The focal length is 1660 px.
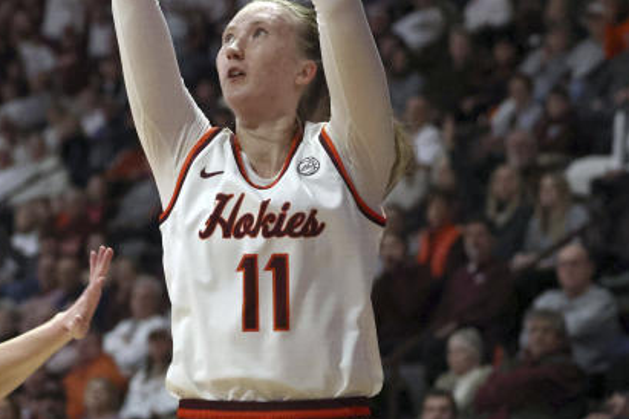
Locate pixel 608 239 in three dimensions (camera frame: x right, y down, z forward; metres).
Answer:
(1.69, 0.17, 9.82)

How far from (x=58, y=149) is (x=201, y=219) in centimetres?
1069

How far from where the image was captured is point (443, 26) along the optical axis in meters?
12.7

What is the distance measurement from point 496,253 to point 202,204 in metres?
6.74

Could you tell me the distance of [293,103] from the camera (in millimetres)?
3404

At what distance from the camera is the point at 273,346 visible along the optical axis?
313 centimetres

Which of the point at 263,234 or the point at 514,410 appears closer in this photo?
the point at 263,234

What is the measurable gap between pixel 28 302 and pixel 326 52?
8597 millimetres

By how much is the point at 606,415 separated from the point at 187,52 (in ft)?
21.6

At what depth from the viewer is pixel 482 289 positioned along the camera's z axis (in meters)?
9.40

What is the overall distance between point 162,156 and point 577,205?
266 inches

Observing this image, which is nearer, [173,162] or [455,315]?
[173,162]

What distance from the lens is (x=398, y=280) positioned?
984cm

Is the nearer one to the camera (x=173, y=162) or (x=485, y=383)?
(x=173, y=162)

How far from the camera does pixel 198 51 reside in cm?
1382

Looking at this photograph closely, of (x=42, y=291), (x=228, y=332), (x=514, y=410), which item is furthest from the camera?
(x=42, y=291)

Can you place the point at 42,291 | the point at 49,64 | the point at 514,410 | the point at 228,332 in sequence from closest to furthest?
the point at 228,332
the point at 514,410
the point at 42,291
the point at 49,64

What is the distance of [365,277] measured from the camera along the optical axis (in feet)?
10.5

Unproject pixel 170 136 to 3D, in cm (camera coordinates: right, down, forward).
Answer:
(-30, -15, 342)

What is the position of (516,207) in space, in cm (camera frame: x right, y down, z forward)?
(120, -1, 1006)

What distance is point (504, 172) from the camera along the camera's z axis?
1013 centimetres

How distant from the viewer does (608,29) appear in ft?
36.7

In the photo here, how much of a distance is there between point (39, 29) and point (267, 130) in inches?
519
